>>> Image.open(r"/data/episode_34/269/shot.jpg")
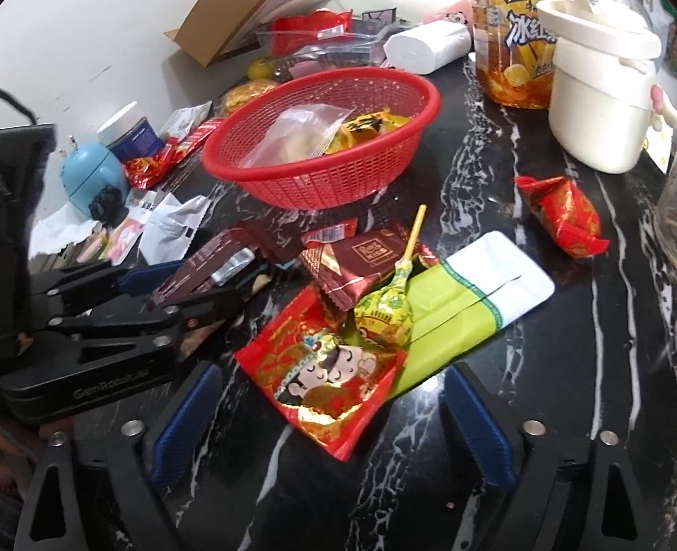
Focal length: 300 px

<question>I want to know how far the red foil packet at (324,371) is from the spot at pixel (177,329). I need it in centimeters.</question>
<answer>6.9 cm</answer>
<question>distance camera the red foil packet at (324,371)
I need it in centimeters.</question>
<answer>11.7 cm</answer>
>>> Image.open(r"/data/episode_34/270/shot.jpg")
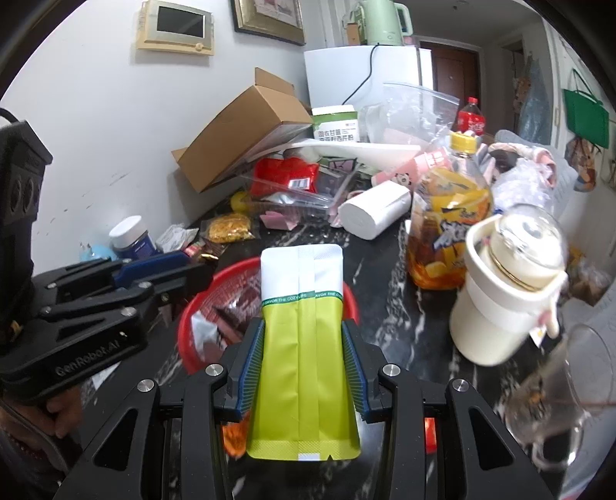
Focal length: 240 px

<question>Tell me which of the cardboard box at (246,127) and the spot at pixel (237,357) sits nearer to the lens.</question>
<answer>The spot at pixel (237,357)</answer>
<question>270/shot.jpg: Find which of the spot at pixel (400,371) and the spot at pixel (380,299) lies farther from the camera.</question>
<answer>The spot at pixel (380,299)</answer>
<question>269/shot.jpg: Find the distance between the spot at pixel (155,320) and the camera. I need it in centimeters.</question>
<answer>11.6 cm</answer>
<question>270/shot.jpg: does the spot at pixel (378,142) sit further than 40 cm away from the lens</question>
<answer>Yes</answer>
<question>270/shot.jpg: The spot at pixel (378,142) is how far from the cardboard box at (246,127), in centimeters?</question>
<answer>35.3 cm</answer>
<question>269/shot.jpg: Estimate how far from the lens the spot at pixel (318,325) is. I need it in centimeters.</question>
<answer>13.2 cm</answer>
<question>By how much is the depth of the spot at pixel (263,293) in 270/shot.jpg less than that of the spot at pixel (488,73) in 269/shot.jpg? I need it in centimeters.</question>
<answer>9.7 cm</answer>
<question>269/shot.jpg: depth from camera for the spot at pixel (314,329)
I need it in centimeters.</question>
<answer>12.8 cm</answer>
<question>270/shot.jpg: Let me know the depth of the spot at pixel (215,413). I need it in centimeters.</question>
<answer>6.3 cm</answer>
